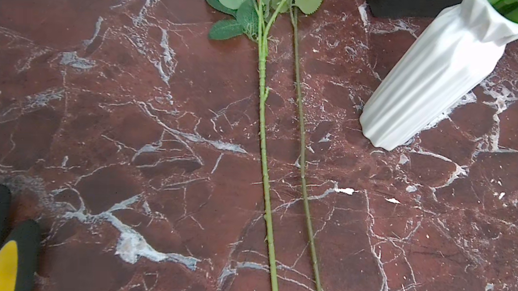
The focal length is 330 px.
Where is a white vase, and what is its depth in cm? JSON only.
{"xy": [455, 52], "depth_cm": 23.9}
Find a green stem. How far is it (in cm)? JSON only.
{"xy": [310, 231], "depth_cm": 30.5}
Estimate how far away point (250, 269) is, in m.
0.283
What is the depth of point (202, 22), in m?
0.382
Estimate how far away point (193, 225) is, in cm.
28.6
